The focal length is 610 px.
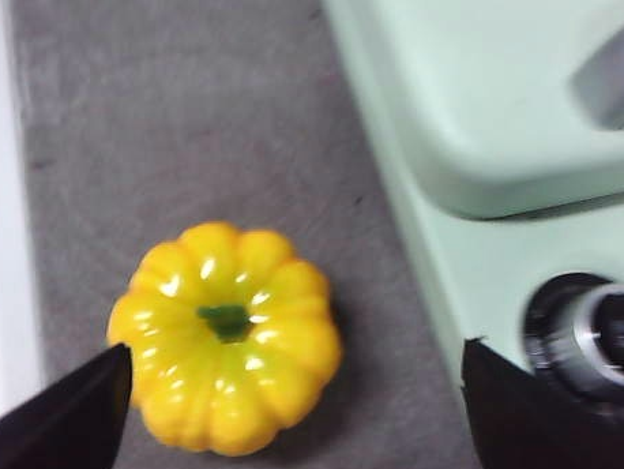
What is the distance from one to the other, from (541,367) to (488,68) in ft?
0.321

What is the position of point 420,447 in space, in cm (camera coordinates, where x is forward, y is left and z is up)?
(24.4, -4.2, -8.3)

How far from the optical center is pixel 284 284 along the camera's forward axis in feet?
0.707

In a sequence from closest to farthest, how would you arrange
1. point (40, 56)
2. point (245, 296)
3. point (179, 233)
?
point (245, 296) → point (179, 233) → point (40, 56)

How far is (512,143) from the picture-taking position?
19.5 cm

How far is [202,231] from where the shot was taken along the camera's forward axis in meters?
0.222

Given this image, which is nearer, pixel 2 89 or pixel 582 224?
pixel 582 224

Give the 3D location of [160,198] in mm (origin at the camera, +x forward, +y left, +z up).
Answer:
(270, 67, 16)

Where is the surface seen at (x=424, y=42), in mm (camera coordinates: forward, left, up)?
(206, -38, 64)

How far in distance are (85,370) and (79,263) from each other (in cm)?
16.0

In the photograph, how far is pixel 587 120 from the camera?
0.647 feet

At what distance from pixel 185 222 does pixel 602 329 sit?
0.166 metres

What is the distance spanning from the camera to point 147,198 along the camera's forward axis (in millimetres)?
270

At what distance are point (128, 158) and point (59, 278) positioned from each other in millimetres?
61

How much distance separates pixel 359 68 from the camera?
0.807 feet

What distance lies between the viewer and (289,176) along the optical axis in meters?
0.279

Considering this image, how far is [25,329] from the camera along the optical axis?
9.63 inches

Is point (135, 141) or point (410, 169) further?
point (135, 141)

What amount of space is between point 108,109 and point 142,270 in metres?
0.103

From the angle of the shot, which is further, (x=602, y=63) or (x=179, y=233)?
(x=179, y=233)

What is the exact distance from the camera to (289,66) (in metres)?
0.300

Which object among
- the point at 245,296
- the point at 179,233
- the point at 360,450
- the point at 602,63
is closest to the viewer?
the point at 602,63

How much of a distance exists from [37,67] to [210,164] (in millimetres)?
97
